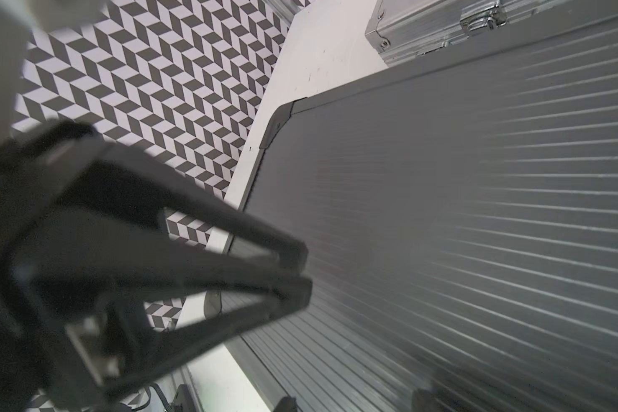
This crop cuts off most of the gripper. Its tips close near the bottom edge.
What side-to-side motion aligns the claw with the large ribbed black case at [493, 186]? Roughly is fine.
right: 3 inches
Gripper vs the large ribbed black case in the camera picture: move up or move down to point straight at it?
up
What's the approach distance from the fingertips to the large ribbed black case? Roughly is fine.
approx. 2 inches
